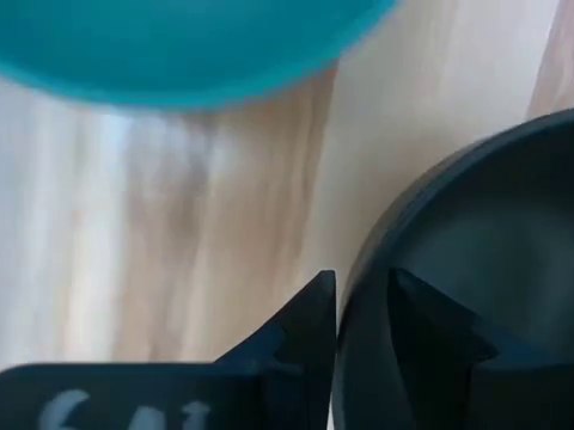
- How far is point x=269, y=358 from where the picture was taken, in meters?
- 0.059 m
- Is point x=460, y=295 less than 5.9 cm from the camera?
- no
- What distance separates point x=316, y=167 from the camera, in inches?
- 6.5 in
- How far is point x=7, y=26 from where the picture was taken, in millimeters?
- 108 mm
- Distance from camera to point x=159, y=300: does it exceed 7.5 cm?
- yes
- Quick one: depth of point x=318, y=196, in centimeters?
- 16.7 cm
